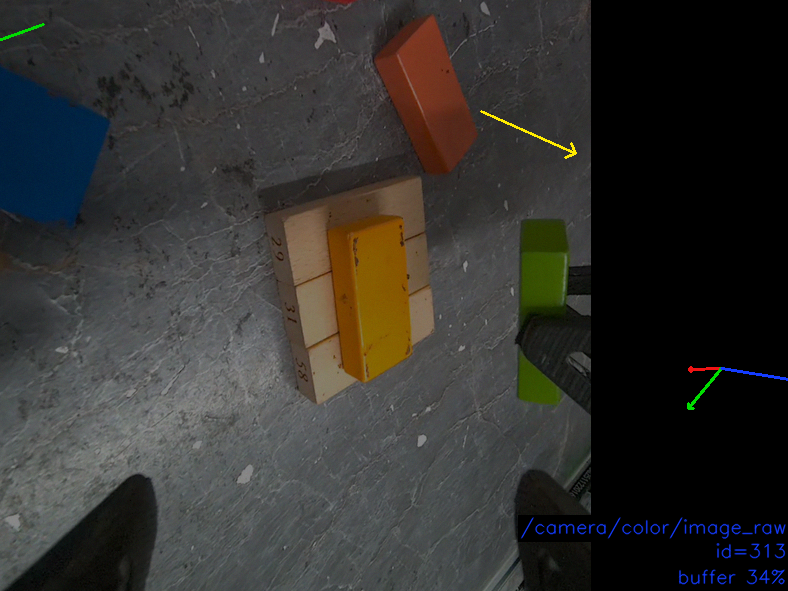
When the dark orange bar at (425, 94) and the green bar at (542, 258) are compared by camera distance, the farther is the dark orange bar.
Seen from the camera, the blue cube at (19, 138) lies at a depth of 0.103 metres.
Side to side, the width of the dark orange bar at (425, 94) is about 0.033 metres.
